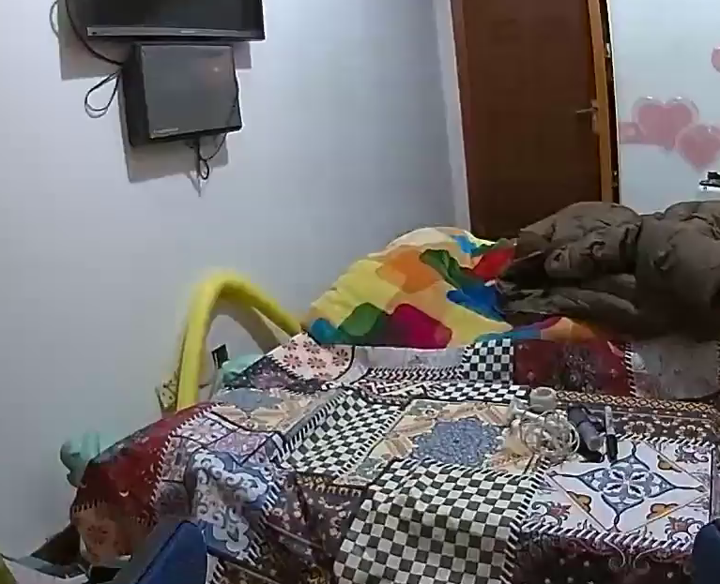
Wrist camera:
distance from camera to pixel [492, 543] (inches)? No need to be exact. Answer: ~22 in
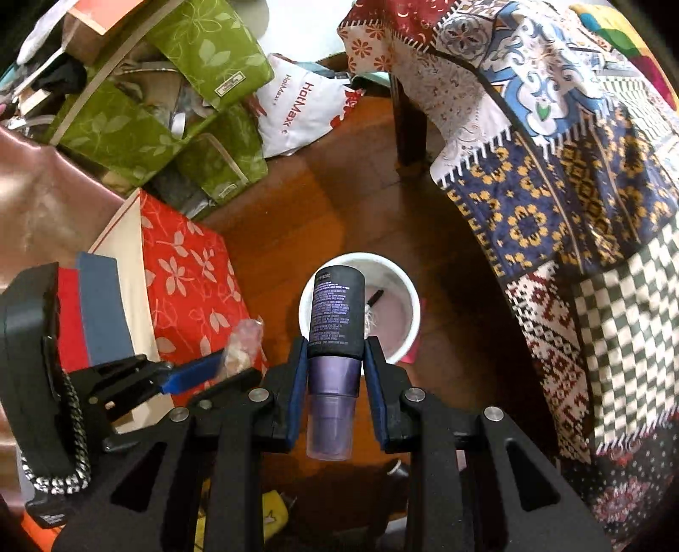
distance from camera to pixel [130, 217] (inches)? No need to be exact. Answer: ~16 in
